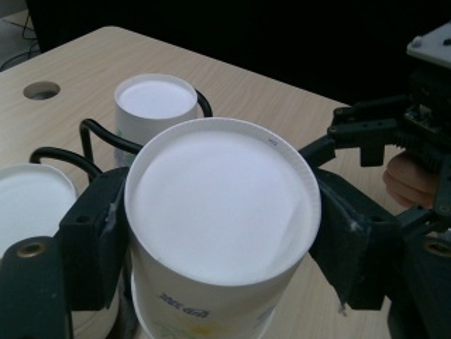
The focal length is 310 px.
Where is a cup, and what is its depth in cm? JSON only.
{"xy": [221, 199], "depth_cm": 8.3}
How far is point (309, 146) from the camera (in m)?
0.255
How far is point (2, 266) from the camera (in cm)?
6.1
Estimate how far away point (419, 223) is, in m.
0.181
